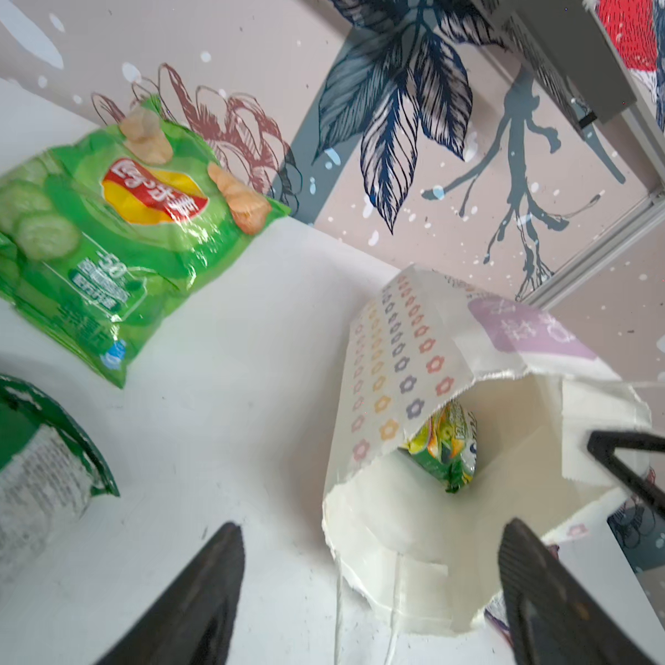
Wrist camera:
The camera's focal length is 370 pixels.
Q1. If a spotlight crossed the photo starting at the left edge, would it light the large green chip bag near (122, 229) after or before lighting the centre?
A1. before

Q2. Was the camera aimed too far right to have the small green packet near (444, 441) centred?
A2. no

